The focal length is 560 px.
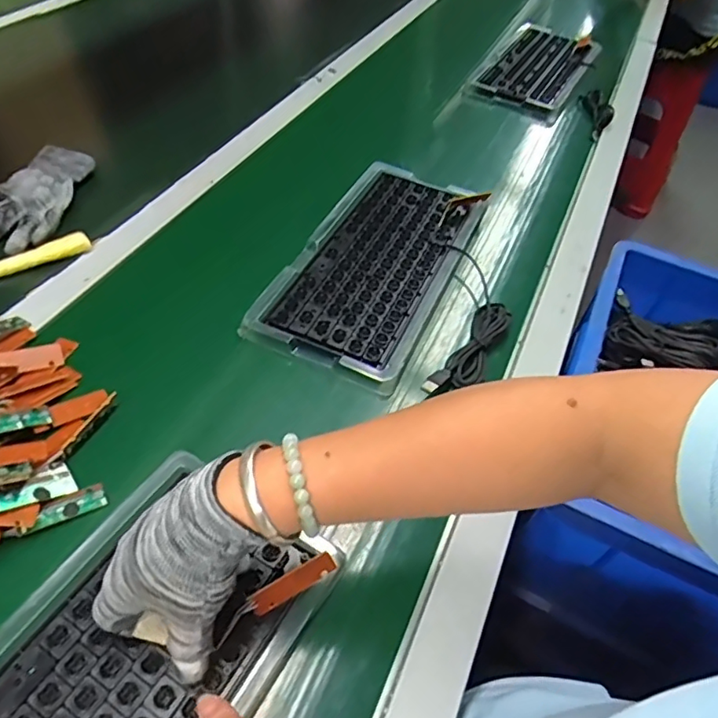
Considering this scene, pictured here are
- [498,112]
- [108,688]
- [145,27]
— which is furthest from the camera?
[145,27]

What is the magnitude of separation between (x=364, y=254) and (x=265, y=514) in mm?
384

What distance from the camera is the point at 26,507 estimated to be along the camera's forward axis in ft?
1.292

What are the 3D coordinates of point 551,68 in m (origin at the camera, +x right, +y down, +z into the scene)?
(0.349, -0.525, 1.016)

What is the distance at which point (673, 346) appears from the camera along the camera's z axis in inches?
25.34

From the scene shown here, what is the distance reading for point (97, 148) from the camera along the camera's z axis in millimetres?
1775

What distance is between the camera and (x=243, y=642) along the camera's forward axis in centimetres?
35.7

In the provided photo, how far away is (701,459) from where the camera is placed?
236 mm

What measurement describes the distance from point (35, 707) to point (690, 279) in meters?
0.785

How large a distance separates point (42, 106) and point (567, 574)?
1.818 m

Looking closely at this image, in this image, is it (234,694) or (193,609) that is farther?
(234,694)

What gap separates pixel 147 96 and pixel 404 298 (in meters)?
1.493

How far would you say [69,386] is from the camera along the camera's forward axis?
0.483 m

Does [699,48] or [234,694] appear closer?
[234,694]

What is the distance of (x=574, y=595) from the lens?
0.583 meters

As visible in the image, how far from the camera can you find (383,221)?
2.145 feet

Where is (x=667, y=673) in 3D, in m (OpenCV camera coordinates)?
(0.320, 0.326, 0.583)

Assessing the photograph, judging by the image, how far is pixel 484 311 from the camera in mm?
575

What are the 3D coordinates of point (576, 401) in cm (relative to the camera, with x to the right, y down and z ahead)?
(10.9, 2.1, 28.2)

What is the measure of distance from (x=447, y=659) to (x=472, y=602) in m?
0.039

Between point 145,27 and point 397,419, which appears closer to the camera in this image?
point 397,419

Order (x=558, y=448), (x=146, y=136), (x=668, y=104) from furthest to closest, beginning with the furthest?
1. (x=668, y=104)
2. (x=146, y=136)
3. (x=558, y=448)

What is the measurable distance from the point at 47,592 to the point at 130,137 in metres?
1.722
